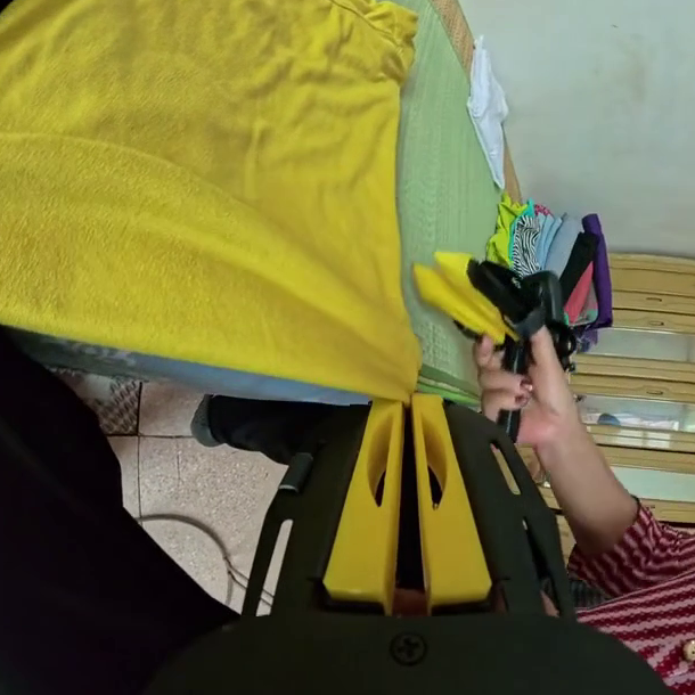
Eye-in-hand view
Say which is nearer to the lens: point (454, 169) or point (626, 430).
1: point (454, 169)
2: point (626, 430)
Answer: 1
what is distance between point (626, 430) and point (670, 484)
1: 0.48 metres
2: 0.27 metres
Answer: 1
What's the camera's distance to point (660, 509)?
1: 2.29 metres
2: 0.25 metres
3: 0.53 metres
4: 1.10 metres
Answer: 4
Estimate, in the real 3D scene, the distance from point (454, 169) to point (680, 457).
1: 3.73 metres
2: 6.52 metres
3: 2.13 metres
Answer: 3
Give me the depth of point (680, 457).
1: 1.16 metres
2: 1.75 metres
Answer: 1
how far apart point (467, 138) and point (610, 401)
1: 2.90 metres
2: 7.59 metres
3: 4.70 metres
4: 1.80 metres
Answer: 4
